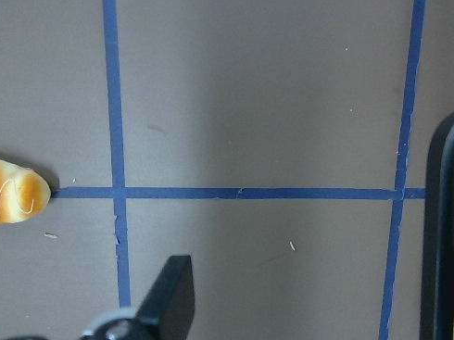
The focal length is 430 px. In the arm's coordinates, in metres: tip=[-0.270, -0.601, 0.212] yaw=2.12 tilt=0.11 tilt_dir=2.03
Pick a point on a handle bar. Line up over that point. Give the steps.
Handle bar: pixel (441, 246)
Going straight down, the gripper lands at: (283, 154)
Offset right in the picture: about 0.035 m
Offset up in the picture: about 0.015 m (as if seen from straight overhead; perspective puts the point's pixel below the landing spot)
Picture right, in the arm's axes = (cos(yaw), sin(yaw)) = (cos(2.12), sin(2.12)) = (-0.522, 0.853)
Picture up, in the arm's axes = (-sin(yaw), cos(yaw)) = (-0.853, -0.522)
Move = offset right * picture right + offset up * picture up = 0.035 * (-0.522, 0.853) + 0.015 * (-0.853, -0.522) = (-0.031, 0.022) m
New position = tip + move = (-0.270, -0.601) + (-0.031, 0.022) = (-0.301, -0.579) m
Length of the move = sqrt((-0.031)^2 + 0.022^2) = 0.038 m
Lined up already (within 0.02 m)? 0.038 >= 0.02, so no
